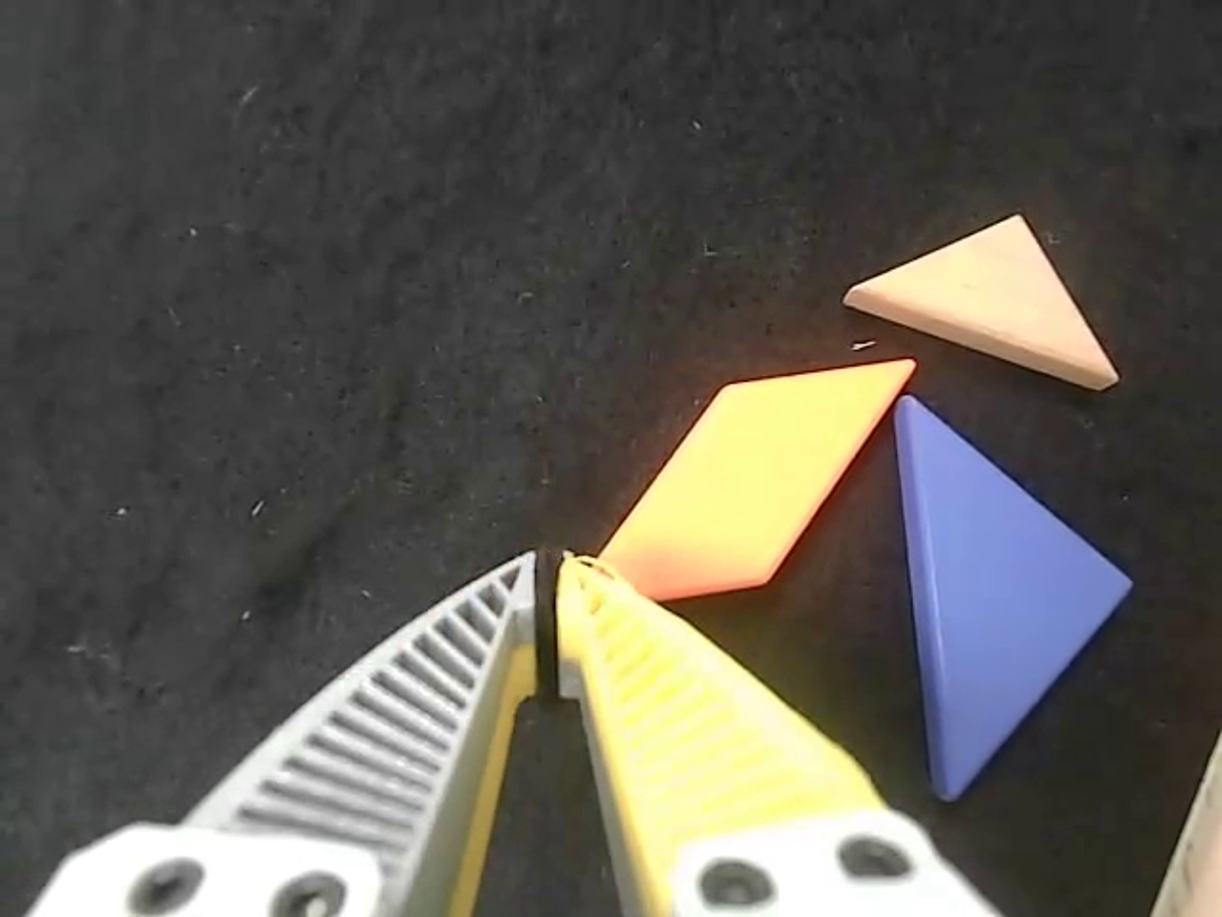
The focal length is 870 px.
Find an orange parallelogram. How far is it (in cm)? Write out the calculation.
Location: (753, 480)
Endpoints: (699, 420), (818, 507)
Span in the image = √((818 - 699)² + (507 - 420)²) = 147 px
True span ≈ 2.4 cm
Depth = focal length · true span / span in the image = 870 · 2.4 / 147 = 14.2 cm
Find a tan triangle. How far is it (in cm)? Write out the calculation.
Location: (993, 304)
Endpoints: (977, 349), (1022, 217)
Span in the image = √((1022 - 977)² + (349 - 217)²) = 139 px
True span ≈ 2.5 cm
Depth = focal length · true span / span in the image = 870 · 2.5 / 139 = 15.6 cm
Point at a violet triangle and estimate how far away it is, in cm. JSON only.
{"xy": [984, 583], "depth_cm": 14.2}
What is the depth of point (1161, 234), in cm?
16.3
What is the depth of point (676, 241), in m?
0.167
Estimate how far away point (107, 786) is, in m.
0.150
